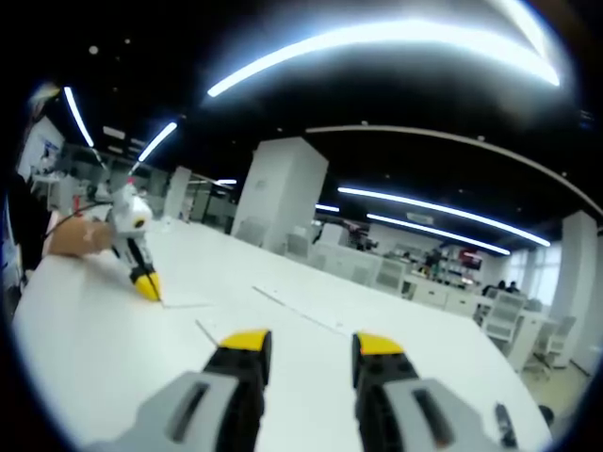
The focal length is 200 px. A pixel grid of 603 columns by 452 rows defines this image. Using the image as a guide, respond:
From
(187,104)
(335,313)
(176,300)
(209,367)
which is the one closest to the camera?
(209,367)

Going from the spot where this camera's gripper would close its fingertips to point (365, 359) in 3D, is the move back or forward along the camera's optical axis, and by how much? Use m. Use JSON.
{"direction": "back", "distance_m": 0.058}

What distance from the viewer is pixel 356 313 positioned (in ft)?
1.606

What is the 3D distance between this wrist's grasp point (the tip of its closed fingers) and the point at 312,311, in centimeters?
33.6

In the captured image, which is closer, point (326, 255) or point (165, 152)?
point (326, 255)

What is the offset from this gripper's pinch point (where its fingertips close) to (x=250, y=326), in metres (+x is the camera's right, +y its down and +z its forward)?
(-0.111, 0.097, 0.175)

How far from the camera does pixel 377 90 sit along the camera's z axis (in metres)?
1.741

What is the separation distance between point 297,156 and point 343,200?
1.874m

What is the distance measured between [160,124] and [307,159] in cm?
340.2

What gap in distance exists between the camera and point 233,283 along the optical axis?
475 millimetres

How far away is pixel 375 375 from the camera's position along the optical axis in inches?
2.32

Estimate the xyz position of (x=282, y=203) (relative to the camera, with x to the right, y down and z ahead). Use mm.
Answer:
(-424, -530, 3095)

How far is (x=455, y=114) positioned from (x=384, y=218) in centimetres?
287.8

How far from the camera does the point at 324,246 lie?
129.4cm

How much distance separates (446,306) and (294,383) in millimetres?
2007

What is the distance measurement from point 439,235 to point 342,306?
4.304m

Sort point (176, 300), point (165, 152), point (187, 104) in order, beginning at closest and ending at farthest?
point (176, 300)
point (187, 104)
point (165, 152)

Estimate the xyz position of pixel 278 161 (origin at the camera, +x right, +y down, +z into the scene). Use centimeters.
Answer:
(-52.1, -129.8, 318.4)

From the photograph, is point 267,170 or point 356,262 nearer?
point 356,262

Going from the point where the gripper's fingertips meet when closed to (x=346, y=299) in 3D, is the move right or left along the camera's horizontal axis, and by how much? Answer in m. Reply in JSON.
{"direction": "right", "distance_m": 0.105}

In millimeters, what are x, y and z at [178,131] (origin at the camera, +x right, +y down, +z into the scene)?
(-2834, -2306, 3142)

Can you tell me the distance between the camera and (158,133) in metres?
3.096

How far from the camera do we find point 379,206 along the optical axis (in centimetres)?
430.4

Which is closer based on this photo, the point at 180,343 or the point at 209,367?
the point at 209,367

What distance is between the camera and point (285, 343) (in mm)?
282

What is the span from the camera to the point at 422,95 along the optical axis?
1.536 meters

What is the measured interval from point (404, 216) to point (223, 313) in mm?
4455
